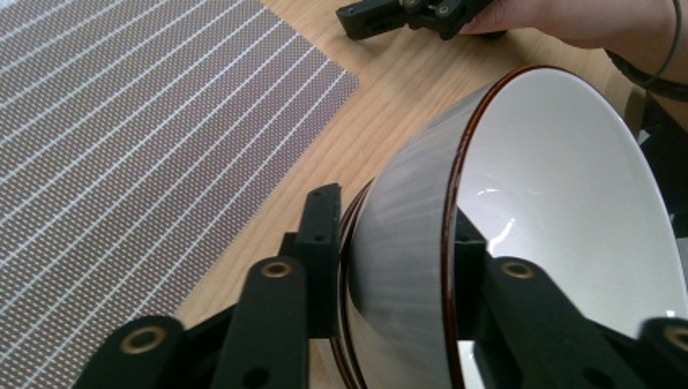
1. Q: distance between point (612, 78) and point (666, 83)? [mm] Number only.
97
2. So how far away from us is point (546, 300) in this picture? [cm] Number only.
6.2
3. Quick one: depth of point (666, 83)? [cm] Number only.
25.6
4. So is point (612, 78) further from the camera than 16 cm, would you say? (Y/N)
Y
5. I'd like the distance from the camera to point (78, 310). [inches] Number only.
5.6
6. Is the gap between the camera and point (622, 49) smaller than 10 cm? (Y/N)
N
